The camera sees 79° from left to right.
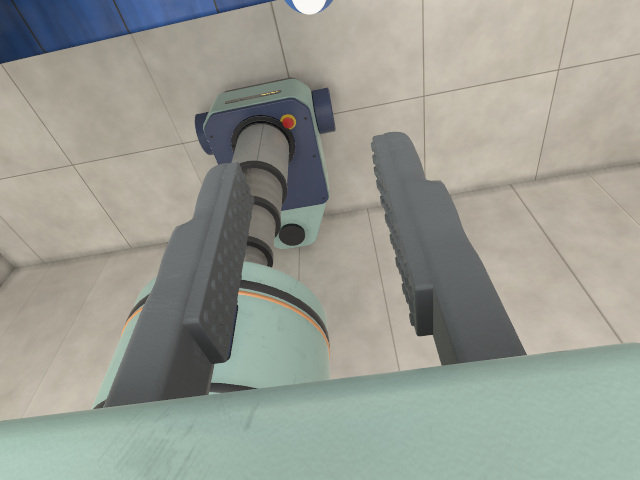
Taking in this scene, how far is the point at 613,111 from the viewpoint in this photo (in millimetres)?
1422

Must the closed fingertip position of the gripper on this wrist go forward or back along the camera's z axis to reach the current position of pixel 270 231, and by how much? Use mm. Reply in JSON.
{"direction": "forward", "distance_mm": 731}

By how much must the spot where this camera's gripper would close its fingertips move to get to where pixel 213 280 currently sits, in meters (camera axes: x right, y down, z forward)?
(-0.019, 0.039, -0.048)

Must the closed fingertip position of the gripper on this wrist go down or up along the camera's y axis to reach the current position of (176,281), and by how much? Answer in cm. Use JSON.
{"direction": "down", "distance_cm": 3.9}

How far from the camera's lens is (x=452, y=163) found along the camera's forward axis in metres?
1.549

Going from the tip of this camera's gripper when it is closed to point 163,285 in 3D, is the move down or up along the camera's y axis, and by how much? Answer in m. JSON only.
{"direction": "down", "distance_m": 0.040}

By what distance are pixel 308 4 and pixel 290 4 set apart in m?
0.074

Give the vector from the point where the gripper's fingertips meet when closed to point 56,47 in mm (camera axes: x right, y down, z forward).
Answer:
(-371, -243, 420)

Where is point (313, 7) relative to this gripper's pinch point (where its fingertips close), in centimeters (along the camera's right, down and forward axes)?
(-0.2, -18.1, 22.1)

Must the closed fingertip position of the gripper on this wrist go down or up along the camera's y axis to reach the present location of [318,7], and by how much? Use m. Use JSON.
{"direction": "up", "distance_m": 0.181}

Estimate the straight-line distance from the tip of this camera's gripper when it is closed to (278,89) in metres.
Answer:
1.137

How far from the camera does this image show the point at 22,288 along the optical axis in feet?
5.687

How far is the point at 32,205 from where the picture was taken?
5.335 feet

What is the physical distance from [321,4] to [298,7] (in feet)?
0.069

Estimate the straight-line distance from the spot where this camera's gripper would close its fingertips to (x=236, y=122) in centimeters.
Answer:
110.3

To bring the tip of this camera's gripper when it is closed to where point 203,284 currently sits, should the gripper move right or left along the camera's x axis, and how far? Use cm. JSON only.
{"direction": "left", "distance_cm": 2.1}

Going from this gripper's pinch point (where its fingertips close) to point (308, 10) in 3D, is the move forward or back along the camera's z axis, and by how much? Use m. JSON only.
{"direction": "forward", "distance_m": 0.222}

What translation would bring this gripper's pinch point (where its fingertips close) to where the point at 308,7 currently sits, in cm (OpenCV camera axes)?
(-0.7, -18.1, 22.1)

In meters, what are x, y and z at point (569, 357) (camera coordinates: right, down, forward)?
(0.026, 0.012, 0.040)
